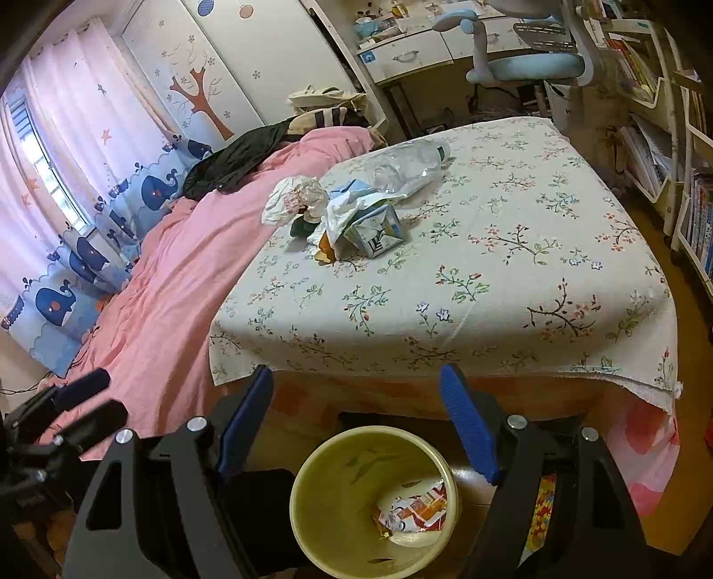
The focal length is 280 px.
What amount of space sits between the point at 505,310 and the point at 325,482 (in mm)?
357

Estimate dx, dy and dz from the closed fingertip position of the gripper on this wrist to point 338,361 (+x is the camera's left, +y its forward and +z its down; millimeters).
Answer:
(20, 140, 26)

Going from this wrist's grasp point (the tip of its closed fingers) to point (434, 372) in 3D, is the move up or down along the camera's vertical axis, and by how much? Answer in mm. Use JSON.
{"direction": "down", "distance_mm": 28}

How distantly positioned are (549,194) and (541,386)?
19.5cm

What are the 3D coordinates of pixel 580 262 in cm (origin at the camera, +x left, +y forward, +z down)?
(-16.1, 14.7, -2.7)

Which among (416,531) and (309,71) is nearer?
(416,531)

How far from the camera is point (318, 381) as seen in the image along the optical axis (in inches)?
16.45

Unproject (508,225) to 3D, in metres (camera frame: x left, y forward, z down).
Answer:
(-0.138, 0.214, -0.067)

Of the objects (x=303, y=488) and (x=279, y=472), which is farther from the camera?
(x=279, y=472)

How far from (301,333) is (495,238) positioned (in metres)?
0.198

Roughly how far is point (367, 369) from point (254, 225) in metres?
0.365

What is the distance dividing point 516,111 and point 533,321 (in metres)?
1.669

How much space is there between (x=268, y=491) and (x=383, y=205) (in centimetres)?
41.3

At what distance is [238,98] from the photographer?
1168 millimetres

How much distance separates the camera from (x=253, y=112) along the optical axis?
123.3 centimetres

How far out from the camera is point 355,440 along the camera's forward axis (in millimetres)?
342

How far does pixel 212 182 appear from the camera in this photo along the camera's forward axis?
110.1cm

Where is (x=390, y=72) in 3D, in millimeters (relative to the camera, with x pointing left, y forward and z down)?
(-163, 969, -1085)

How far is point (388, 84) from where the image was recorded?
1.129 m

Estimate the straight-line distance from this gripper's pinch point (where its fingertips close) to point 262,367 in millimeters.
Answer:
46

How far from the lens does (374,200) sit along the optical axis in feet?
0.876

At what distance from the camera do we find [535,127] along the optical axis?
0.336 meters

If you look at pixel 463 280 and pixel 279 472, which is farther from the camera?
pixel 279 472

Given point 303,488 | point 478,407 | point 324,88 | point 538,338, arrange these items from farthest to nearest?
point 324,88 → point 303,488 → point 538,338 → point 478,407

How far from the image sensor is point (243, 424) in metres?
0.079

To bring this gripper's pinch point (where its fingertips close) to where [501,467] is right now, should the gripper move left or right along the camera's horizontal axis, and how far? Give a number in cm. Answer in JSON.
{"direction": "right", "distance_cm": 3.8}

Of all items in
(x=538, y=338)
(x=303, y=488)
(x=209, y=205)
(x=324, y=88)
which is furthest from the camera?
(x=324, y=88)
